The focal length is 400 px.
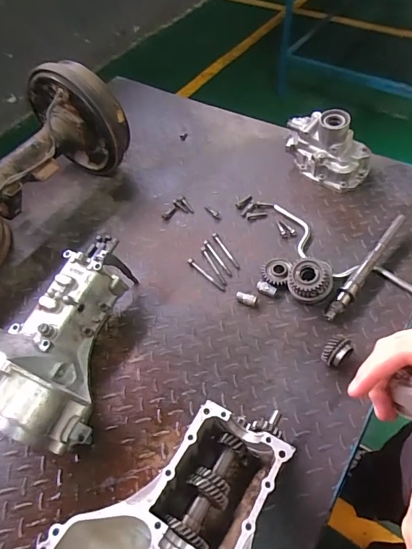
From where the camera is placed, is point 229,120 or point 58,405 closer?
point 58,405

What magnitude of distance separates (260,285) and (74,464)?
17.89 inches

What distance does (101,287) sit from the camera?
0.738m

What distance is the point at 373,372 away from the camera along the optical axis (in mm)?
269

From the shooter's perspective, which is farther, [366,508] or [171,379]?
[366,508]

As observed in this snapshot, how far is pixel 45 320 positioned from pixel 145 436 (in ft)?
0.850

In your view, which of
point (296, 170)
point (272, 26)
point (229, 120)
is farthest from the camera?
point (272, 26)

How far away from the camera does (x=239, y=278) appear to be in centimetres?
83.1

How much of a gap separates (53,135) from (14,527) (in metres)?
0.740

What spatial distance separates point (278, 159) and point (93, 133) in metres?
0.452

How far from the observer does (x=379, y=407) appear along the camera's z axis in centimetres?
29.1

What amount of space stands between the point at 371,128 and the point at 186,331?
181.4cm

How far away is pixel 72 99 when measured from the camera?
0.868 m

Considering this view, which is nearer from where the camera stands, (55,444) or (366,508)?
(55,444)

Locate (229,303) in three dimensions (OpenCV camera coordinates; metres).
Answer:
(0.046, 0.057, 0.792)

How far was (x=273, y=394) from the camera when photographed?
0.677 metres

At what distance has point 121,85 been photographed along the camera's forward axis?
1180 mm

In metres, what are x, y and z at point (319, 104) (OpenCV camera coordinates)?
(0.610, -0.916, 2.156)

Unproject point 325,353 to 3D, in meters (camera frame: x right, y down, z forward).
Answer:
(0.201, 0.134, 0.675)

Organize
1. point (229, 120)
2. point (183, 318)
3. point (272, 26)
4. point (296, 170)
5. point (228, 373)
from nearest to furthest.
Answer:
point (228, 373)
point (183, 318)
point (296, 170)
point (229, 120)
point (272, 26)

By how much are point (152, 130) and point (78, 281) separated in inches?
22.19

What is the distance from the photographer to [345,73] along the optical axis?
6.583 feet

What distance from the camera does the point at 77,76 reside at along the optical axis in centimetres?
83.4
